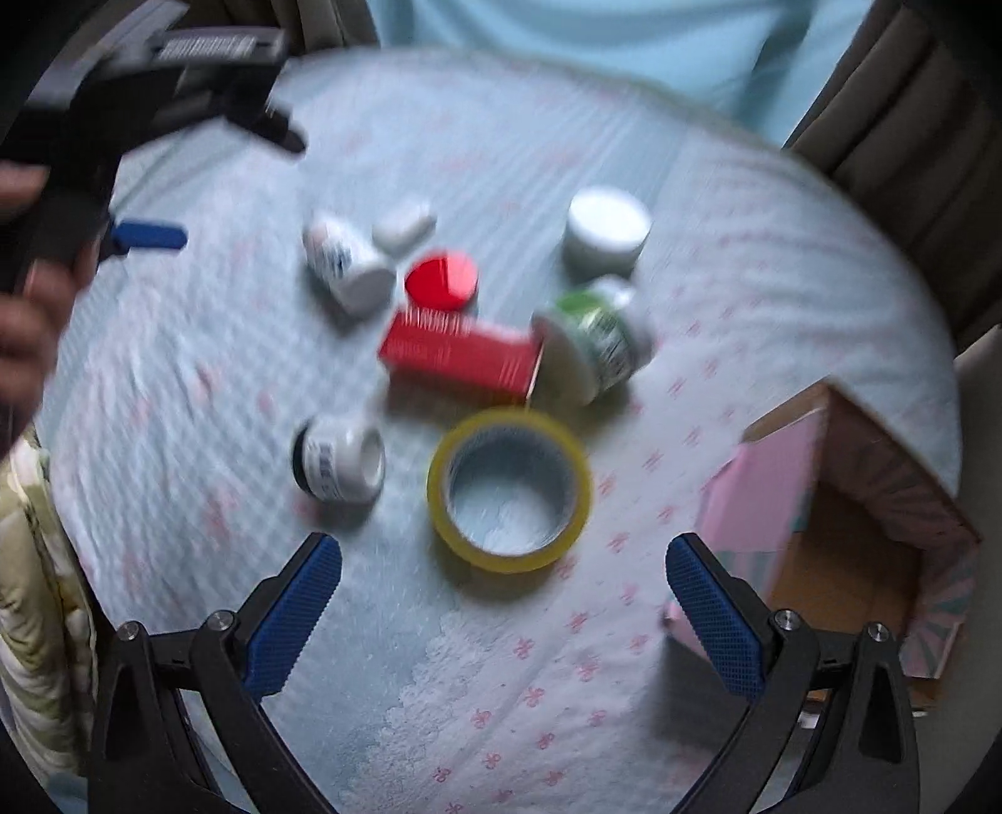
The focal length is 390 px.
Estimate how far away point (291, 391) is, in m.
0.270
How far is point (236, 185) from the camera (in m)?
0.354
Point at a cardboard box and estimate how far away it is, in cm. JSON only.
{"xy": [822, 513], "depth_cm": 22.5}
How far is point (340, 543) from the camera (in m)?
0.238
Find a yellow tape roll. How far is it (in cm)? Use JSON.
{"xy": [509, 479], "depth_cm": 25.2}
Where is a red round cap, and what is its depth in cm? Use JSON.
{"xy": [439, 281], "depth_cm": 25.5}
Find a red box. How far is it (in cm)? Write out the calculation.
Pixel: (454, 351)
Edge pixels: (450, 389), (470, 318)
Size in pixels = sqrt((470 - 450)^2 + (389 - 318)^2) = 74 px
Real size ≈ 4.8 cm
Distance from the camera = focal length * real size / size in pixels = 390 * 4.8 / 74 = 25.3 cm
